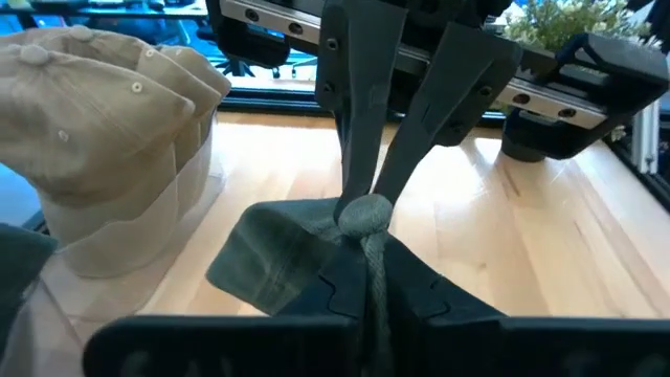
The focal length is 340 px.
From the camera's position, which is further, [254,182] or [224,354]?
[254,182]

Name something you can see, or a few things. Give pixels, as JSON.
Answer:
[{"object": "crown", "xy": [313, 261]}]

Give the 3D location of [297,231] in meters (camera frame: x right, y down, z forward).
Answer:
(-0.016, 0.016, 0.134)

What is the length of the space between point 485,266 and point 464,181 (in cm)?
15.1

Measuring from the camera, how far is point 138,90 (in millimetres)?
278

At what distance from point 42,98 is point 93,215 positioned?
0.335 feet

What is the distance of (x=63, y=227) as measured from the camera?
307mm

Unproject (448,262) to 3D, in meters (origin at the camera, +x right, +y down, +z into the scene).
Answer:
(0.117, 0.074, 0.357)

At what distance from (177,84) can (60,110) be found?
0.320ft

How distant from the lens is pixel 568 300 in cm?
31.9

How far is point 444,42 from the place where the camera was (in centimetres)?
12.3

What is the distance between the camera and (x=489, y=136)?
56.9cm

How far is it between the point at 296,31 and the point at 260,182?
0.33 m

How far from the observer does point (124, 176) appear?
0.960 feet

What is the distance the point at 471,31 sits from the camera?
0.398 feet

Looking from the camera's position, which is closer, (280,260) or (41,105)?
(280,260)

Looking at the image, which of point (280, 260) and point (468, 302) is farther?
point (280, 260)

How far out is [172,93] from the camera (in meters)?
0.29
